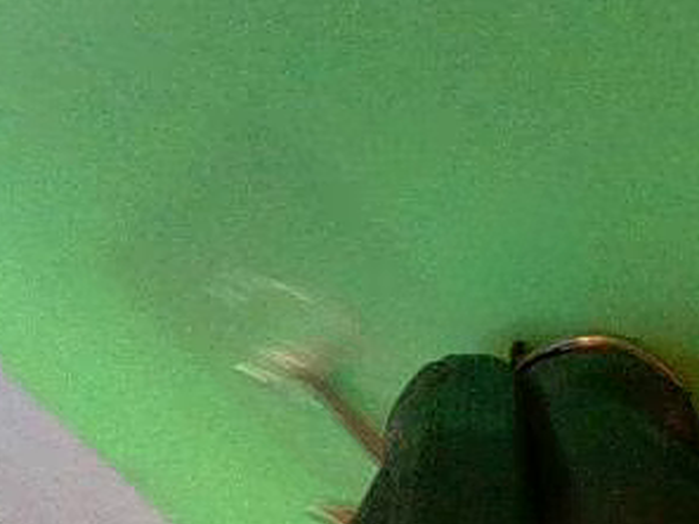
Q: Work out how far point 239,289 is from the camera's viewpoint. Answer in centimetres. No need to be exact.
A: About 11 centimetres
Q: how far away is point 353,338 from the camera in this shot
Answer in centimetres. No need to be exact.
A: About 11 centimetres
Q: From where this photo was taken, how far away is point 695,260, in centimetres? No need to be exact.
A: About 9 centimetres
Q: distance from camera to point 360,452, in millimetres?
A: About 120 millimetres
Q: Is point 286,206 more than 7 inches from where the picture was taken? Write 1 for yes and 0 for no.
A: 0
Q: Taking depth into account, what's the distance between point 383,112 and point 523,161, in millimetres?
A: About 14 millimetres
